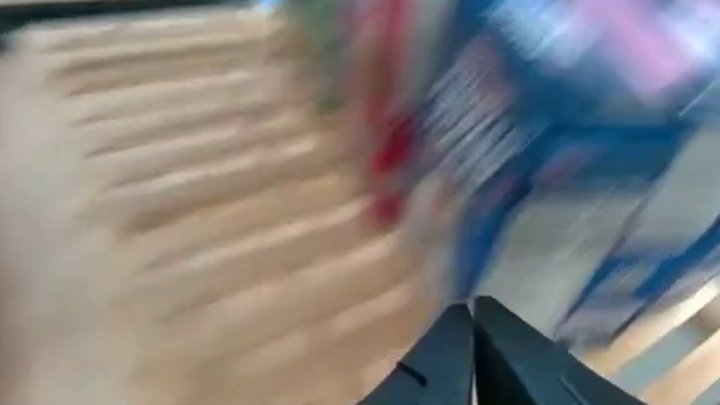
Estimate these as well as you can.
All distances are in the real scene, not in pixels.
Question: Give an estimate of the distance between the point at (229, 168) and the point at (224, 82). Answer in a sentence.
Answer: The direct distance between the point at (229, 168) and the point at (224, 82) works out to 0.08 m.

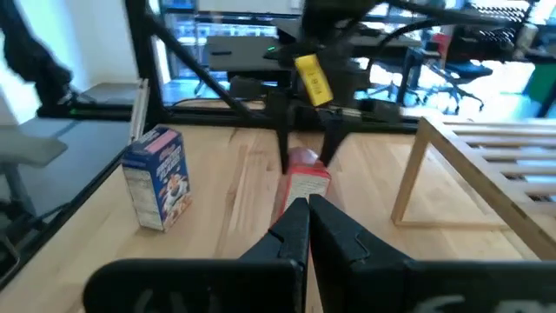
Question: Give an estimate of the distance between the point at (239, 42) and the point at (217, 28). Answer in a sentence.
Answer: The direct distance between the point at (239, 42) and the point at (217, 28) works out to 2.21 m.

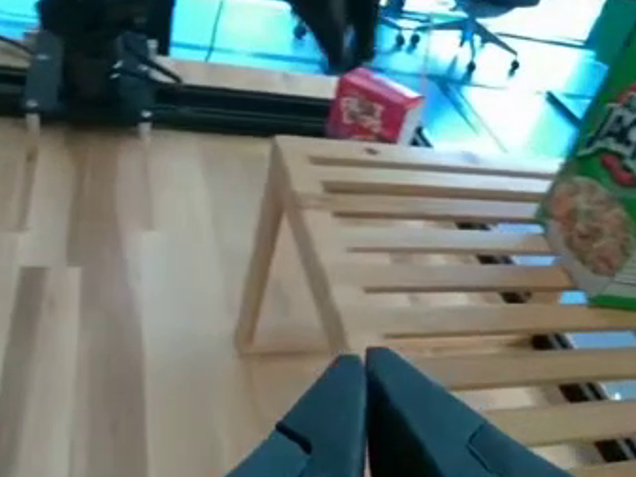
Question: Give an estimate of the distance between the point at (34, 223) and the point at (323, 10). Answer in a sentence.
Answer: The direct distance between the point at (34, 223) and the point at (323, 10) works out to 0.28 m.

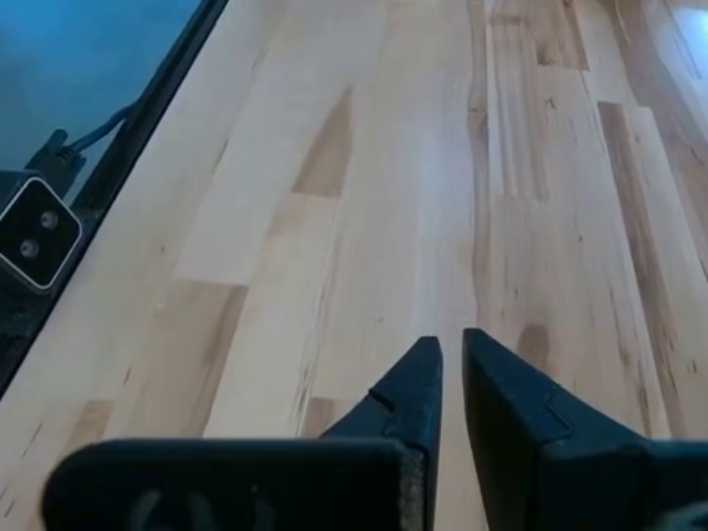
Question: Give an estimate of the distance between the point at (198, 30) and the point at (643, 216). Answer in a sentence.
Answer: The direct distance between the point at (198, 30) and the point at (643, 216) works out to 0.37 m.

